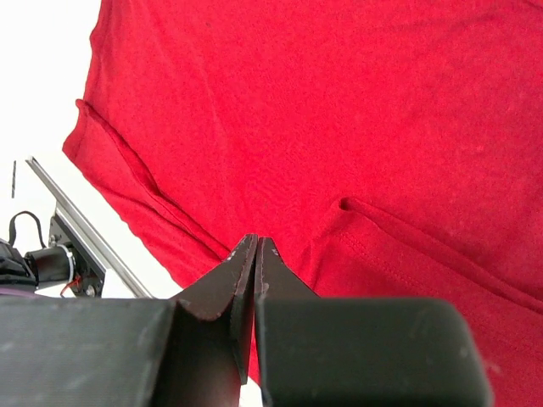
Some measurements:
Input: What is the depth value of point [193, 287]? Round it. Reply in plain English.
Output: Depth: 9 cm.
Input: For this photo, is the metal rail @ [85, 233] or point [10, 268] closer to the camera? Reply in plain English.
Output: Point [10, 268] is closer.
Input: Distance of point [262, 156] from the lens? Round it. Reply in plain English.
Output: Somewhere near 28 cm.
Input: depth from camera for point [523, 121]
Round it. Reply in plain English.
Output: Approximately 17 cm.
